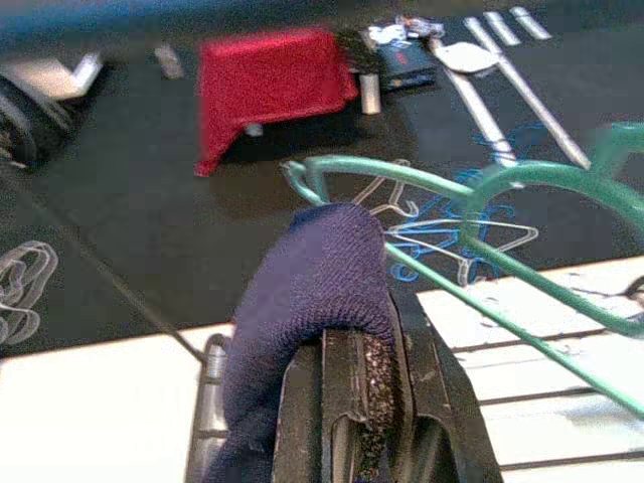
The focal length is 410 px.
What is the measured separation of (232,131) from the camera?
4.223 feet

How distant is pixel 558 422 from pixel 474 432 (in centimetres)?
90.8

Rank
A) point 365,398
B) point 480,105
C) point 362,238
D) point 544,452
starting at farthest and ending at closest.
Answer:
point 480,105 > point 544,452 > point 362,238 > point 365,398

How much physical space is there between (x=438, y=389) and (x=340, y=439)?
0.02 metres

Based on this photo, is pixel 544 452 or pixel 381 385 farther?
pixel 544 452

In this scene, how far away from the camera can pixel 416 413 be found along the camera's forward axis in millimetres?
66

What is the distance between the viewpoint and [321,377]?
0.232ft

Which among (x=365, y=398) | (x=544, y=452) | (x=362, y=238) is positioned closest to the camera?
(x=365, y=398)

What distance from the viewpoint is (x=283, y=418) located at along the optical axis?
0.07 metres

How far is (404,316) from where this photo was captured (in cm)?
8.4

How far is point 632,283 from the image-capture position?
3.139 ft

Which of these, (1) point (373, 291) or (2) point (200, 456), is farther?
(2) point (200, 456)

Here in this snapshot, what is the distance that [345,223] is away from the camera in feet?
0.35

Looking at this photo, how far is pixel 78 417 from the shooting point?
93.6cm

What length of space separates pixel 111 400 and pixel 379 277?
1065 mm

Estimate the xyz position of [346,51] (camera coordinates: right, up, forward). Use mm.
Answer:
(65, 485, 1069)

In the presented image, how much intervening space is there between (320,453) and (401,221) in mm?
1117

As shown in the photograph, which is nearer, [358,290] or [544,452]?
[358,290]

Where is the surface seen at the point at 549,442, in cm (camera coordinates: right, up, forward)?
(43.2, -39.0, 77.0)

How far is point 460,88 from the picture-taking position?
151.8 cm

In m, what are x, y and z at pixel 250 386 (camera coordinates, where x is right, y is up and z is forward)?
(-0.015, -0.032, 0.086)
